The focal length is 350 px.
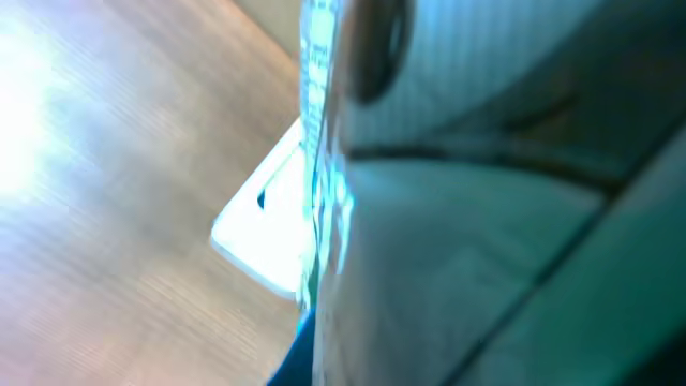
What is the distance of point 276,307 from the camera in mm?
310

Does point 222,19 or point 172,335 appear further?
point 222,19

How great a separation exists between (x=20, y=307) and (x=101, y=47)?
211 mm

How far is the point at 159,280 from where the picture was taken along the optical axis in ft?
0.90

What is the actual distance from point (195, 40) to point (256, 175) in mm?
173

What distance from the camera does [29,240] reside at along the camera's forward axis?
24.3 centimetres

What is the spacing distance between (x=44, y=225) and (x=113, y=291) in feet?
0.22

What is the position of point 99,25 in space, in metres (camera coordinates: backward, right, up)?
(-0.298, -0.208, 0.145)

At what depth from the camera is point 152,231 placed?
0.918ft

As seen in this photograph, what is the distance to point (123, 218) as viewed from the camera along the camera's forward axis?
0.895ft

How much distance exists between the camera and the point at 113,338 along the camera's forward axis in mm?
252

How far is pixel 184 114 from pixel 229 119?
0.130 ft

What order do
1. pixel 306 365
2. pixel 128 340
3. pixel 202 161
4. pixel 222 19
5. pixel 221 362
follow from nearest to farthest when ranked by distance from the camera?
pixel 306 365 < pixel 128 340 < pixel 221 362 < pixel 202 161 < pixel 222 19

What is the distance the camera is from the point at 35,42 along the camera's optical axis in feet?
0.90

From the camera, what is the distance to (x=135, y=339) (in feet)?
0.85

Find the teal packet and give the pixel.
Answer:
(461, 247)

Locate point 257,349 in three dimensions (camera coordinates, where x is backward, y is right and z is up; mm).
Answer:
(-295, -70, -134)

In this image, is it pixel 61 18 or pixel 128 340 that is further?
pixel 61 18
